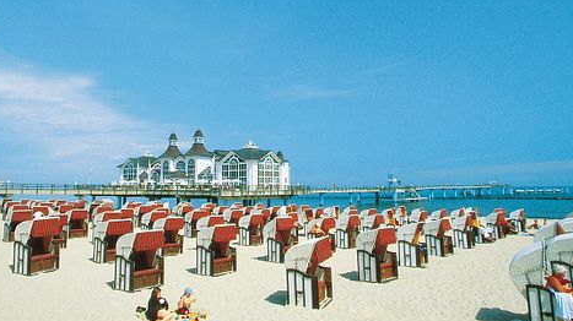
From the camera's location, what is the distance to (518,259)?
296 inches

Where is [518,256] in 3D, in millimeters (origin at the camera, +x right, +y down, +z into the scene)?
(4032, 1727, 7540)

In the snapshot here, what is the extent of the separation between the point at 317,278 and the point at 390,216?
50.7 ft

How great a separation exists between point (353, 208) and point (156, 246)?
1447cm

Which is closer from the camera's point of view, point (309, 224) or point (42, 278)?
point (42, 278)

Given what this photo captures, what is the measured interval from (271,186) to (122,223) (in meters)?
40.9

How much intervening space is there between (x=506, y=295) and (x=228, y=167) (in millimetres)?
49013

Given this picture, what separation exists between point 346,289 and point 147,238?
193 inches

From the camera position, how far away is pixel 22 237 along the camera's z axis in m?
10.3

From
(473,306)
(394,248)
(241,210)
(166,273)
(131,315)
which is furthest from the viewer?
(241,210)

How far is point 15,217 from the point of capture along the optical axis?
48.9ft

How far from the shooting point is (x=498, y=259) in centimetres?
1486

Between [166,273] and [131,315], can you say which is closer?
[131,315]

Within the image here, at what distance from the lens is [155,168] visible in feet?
199

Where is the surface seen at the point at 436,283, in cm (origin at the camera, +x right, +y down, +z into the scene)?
(379, 321, 1074)

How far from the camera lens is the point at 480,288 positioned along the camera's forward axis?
10.3 metres

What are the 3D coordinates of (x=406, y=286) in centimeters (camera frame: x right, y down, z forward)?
(296, 319, 1040)

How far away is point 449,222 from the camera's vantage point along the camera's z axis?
16194 mm

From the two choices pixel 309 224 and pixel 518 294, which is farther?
pixel 309 224

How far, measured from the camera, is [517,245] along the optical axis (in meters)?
18.8

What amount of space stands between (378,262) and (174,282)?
5231 millimetres

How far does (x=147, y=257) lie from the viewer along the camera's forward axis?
951 cm

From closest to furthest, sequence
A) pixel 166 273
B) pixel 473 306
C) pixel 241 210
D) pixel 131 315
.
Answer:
1. pixel 131 315
2. pixel 473 306
3. pixel 166 273
4. pixel 241 210
